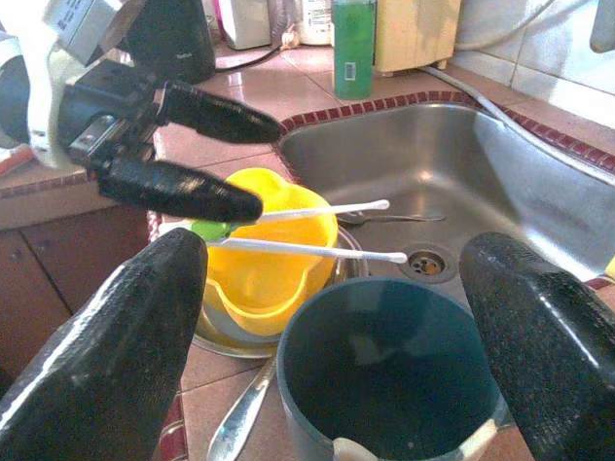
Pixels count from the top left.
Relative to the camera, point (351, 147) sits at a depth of 0.620 meters.
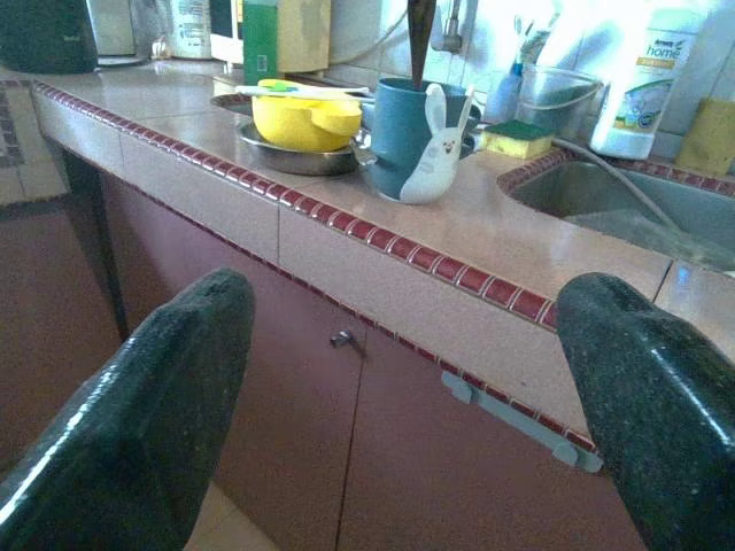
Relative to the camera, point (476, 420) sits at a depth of 0.425 meters.
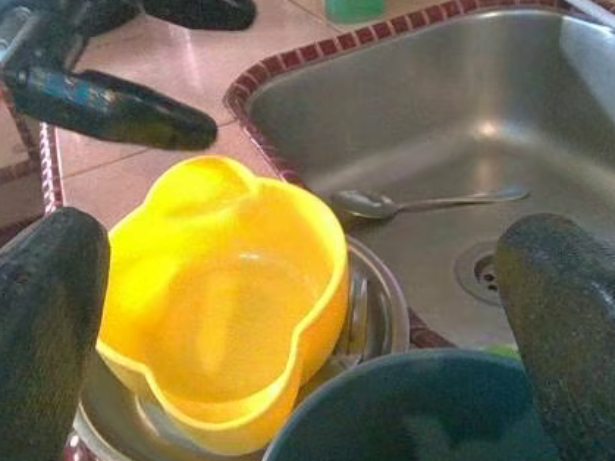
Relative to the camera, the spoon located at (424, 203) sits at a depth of 0.602 meters.
